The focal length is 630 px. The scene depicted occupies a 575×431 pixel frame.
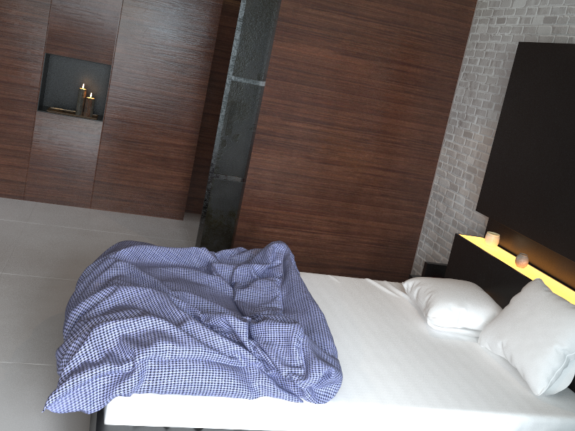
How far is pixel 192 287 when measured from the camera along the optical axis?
2975 mm

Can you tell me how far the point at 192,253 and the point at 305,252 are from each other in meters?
1.73

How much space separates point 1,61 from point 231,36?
2.02m

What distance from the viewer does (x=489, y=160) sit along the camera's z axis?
406 centimetres

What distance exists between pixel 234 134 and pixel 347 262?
4.51 feet

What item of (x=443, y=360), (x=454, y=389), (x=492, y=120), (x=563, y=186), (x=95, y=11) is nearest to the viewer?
(x=454, y=389)

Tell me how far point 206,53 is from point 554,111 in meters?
3.13

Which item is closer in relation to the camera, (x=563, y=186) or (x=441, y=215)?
(x=563, y=186)

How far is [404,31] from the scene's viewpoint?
465 cm

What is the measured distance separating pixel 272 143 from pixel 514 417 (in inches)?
104

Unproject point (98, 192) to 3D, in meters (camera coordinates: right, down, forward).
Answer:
(-1.70, -0.21, 5.65)

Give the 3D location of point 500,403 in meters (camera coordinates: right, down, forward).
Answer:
(0.89, 0.78, 2.71)

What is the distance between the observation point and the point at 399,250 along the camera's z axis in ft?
16.9

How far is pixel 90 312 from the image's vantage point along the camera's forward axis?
2.49 meters

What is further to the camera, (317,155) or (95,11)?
(95,11)

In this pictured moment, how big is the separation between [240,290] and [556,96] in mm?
2066

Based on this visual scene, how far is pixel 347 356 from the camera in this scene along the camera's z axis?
2832mm

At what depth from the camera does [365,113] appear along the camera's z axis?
4759 millimetres

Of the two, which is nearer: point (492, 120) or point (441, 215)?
point (492, 120)

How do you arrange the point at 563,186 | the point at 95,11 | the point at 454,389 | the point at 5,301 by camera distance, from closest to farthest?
the point at 454,389
the point at 563,186
the point at 5,301
the point at 95,11

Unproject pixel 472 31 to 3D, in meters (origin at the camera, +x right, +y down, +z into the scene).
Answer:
(1.42, -1.41, 4.75)

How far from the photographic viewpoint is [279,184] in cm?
475

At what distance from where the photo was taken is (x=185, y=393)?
7.32 feet
